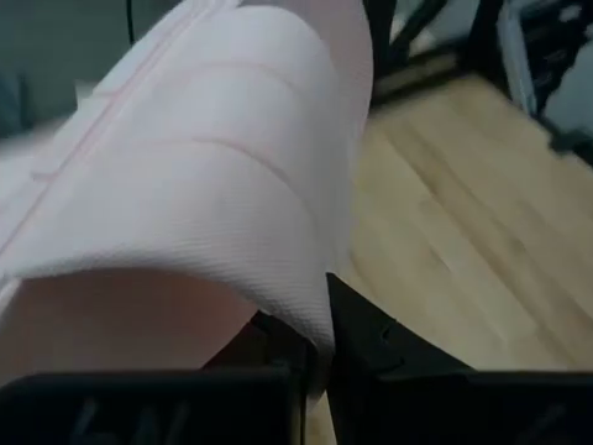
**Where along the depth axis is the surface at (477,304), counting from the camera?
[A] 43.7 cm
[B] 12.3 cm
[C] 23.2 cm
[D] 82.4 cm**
A

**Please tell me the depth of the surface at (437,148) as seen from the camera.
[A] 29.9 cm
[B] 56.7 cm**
B

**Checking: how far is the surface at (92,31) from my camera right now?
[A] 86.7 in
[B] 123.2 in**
A

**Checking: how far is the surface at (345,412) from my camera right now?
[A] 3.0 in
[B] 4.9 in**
A

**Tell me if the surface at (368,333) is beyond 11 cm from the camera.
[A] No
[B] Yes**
A

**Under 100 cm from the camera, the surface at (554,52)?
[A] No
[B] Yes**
B

